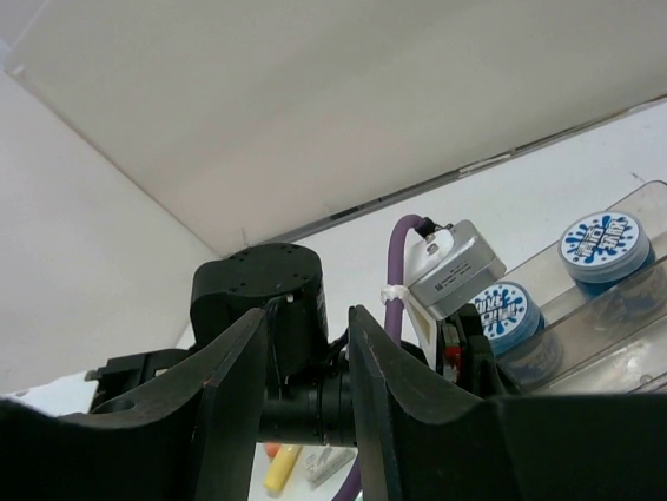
the point at 361,156 range from camera - 0.800 m.
the point at 365,173 distance to camera - 0.826 m.
further back: the point at 279,450 or the point at 252,223 - The point at 252,223.
sensor-to-point at 636,209 distance - 0.469 m.
the point at 159,216 camera range - 1.014 m.
the point at 159,216 ↔ the point at 636,209 distance - 0.877 m.
